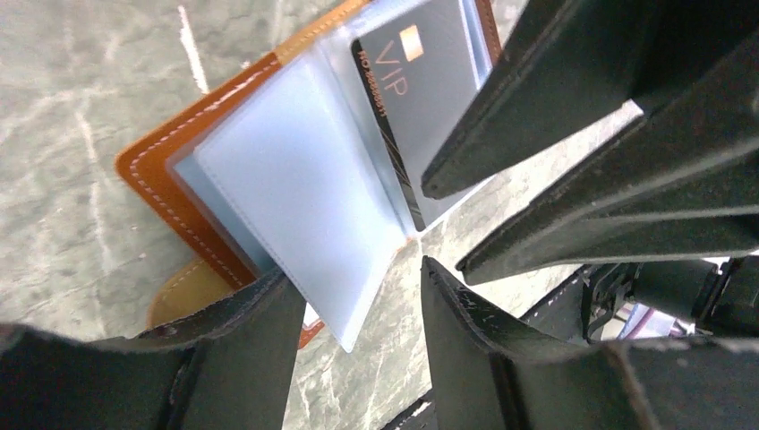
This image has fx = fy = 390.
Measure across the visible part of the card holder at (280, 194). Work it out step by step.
Actual span: about 9.5 cm
Edge pixels: (256, 63), (389, 261)
Span in pixels = sqrt((389 - 256)^2 + (261 - 63)^2) = 239 px
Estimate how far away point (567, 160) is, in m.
0.267
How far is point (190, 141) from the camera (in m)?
0.112
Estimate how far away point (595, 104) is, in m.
0.121
